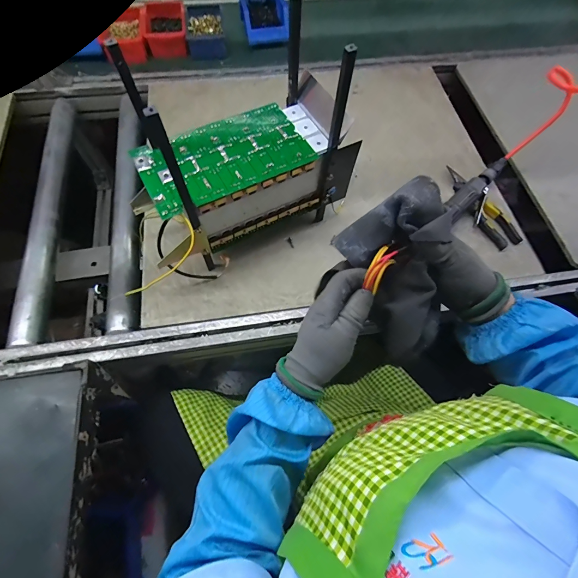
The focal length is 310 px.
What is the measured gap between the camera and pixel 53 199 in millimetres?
619

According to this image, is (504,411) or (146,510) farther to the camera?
(146,510)

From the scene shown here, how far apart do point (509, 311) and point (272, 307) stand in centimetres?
31.9

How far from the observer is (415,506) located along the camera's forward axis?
200 mm

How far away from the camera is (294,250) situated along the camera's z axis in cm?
56.3

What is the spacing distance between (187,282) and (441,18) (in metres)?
1.143

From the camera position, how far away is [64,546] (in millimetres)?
360

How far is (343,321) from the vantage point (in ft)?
1.073

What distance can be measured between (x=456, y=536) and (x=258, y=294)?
1.300 ft

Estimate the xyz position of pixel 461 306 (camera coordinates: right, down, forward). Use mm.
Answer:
(198, 20, 360)

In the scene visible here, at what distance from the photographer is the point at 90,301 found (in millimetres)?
791

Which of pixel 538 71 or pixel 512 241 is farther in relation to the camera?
pixel 538 71

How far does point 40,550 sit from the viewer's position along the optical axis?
36.4 centimetres

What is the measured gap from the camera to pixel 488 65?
2.765 feet

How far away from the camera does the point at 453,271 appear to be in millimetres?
321

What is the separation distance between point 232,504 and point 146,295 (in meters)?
0.340

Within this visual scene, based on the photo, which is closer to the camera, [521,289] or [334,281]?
[334,281]

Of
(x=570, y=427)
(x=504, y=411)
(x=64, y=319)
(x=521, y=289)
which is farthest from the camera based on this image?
(x=64, y=319)

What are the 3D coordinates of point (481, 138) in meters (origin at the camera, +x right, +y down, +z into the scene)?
(0.443, -0.346, 0.725)

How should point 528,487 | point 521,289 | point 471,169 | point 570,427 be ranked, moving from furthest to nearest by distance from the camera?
1. point 471,169
2. point 521,289
3. point 570,427
4. point 528,487

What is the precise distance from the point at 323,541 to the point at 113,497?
0.672 m

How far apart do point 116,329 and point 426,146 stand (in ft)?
2.396

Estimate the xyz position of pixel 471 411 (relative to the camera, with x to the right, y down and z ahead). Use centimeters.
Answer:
(16.2, 10.9, 27.9)
